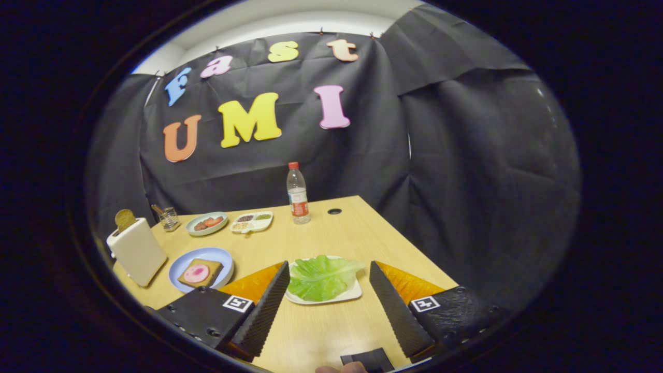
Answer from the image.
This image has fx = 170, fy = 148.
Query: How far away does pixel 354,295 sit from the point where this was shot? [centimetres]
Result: about 22.0 cm
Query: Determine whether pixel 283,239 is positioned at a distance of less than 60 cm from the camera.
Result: yep
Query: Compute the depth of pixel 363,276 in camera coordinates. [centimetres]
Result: about 27.2 cm
